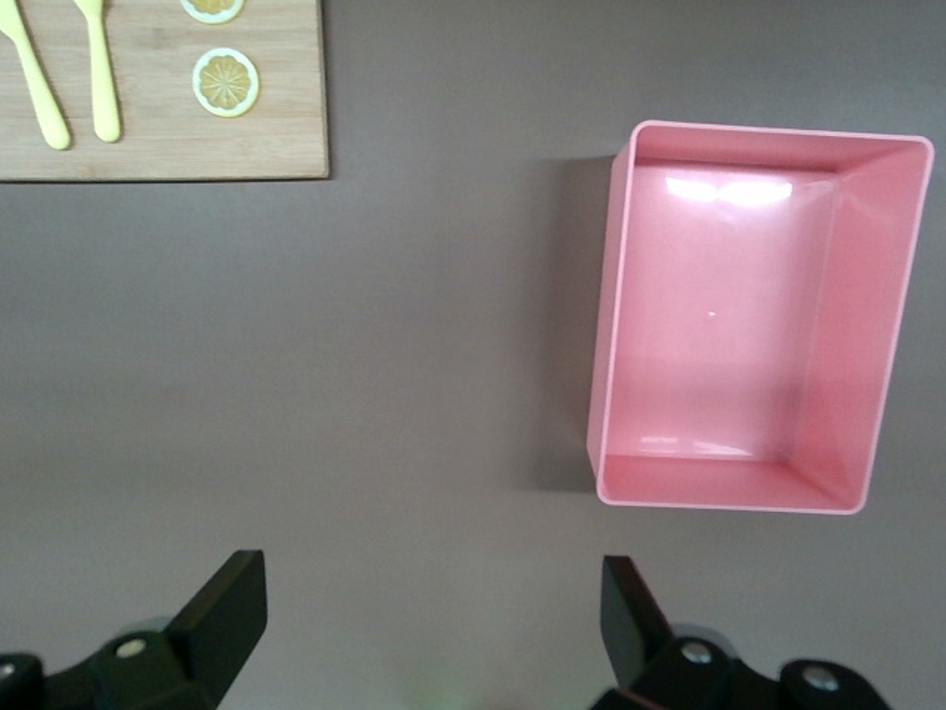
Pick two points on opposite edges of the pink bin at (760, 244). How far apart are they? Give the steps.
Real size ≈ 32.5 cm
Opposite edges: (741, 507), (774, 128)
Size in pixels = √((774 - 741)² + (507 - 128)²) = 380 px
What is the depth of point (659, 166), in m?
0.54
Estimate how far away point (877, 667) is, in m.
0.65
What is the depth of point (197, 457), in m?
0.60
